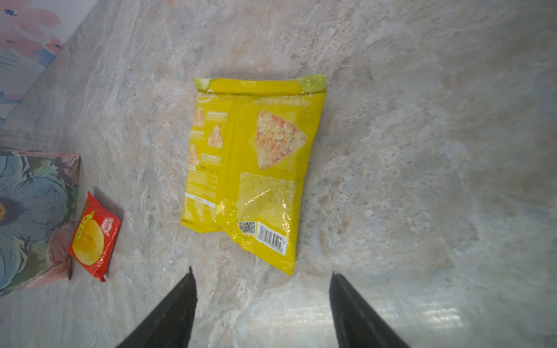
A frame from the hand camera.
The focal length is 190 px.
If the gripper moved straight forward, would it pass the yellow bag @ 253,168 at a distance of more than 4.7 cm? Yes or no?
No.
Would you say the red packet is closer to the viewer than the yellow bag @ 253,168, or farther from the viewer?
farther
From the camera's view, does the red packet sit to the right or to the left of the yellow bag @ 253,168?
left
